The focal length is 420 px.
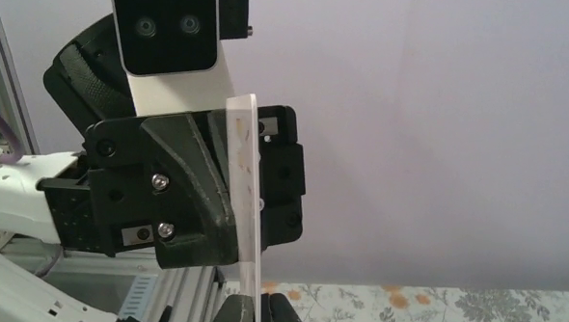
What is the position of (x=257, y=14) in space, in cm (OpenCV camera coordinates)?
(-3.7, -19.2, 54.6)

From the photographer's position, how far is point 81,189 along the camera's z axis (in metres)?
0.28

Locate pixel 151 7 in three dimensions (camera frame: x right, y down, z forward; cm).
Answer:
(-5.3, -6.1, 16.1)

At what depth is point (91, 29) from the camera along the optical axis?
0.23m

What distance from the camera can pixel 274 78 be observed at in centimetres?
58.5

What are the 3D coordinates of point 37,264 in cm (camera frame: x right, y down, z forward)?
(-44.4, 18.6, 70.3)

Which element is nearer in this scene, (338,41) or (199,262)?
(199,262)

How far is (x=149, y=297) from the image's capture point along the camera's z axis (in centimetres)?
65.5

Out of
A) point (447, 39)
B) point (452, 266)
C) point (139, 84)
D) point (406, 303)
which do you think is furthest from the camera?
point (452, 266)

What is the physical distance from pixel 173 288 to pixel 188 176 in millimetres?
597

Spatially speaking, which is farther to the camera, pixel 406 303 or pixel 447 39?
pixel 406 303

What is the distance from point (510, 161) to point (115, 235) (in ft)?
2.00

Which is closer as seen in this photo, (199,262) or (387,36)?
(199,262)

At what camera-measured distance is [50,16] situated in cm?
55.3

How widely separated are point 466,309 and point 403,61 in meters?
0.39

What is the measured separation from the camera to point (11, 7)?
547mm

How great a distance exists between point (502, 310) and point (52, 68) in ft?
2.27

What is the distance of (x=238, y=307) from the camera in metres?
0.08

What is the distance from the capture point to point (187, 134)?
158 mm

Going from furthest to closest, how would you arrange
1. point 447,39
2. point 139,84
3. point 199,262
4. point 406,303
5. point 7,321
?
point 406,303 > point 447,39 > point 7,321 > point 139,84 > point 199,262

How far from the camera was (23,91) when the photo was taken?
23.77 inches

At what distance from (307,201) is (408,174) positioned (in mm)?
162

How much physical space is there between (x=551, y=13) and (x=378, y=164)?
287 millimetres
